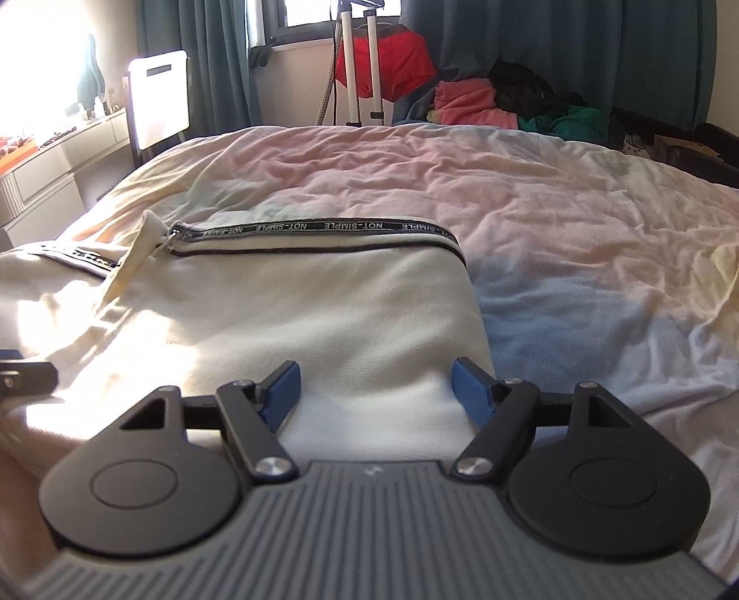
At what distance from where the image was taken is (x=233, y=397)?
3.35 inches

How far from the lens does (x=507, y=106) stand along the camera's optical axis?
1.04 meters

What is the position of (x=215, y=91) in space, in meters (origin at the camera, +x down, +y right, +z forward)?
(-1.006, -0.821, 1.399)

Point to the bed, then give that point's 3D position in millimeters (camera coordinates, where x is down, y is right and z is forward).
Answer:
(578,231), at (-58, 203, 302)

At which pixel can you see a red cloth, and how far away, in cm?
[383, 60], 101.8 cm

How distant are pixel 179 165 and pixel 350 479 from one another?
54.5 centimetres

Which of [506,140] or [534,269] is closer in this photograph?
[534,269]

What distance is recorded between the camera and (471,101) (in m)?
1.06

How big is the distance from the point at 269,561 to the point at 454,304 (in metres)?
0.16

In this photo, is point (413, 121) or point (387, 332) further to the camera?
point (413, 121)

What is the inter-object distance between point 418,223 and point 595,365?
0.493ft

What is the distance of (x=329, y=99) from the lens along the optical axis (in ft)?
3.74

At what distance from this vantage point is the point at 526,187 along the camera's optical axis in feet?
1.21

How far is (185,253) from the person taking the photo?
240 millimetres

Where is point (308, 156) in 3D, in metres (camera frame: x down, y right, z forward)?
(-0.185, -0.095, 0.449)

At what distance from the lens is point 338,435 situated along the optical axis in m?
0.12

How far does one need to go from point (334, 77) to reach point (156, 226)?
1.01 meters

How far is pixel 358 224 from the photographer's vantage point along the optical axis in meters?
0.22

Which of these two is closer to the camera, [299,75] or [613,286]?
[613,286]
